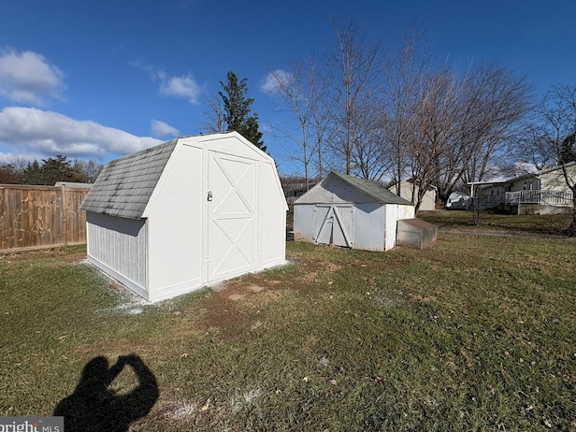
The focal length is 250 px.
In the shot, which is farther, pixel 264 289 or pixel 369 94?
pixel 369 94

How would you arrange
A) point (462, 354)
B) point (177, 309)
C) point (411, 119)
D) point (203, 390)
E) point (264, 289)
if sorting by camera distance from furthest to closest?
point (411, 119)
point (264, 289)
point (177, 309)
point (462, 354)
point (203, 390)

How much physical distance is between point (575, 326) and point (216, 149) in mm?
6714

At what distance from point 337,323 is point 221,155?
397 centimetres

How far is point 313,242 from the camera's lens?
36.6ft

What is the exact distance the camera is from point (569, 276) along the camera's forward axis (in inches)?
243

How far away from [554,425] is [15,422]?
443cm

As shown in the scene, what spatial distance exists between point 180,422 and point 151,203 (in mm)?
3325

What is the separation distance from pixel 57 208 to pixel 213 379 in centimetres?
982

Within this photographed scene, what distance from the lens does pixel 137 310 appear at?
4.16 metres

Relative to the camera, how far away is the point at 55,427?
204cm

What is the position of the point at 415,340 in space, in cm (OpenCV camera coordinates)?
(170, 166, 336)

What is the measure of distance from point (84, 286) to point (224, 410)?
184 inches

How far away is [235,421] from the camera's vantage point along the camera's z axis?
6.98ft

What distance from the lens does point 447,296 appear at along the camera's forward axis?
4917 mm

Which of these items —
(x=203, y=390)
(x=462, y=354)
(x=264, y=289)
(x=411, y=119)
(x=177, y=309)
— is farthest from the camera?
(x=411, y=119)

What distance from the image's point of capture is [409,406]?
2.29m

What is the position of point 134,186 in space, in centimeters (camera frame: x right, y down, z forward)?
(-311, -60, 515)

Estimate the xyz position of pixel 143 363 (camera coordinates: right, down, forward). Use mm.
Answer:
(-1618, 1651, 2852)

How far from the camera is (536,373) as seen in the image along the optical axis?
2733mm

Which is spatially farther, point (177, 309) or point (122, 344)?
point (177, 309)

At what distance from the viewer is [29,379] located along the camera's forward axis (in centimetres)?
253

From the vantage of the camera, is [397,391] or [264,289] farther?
[264,289]
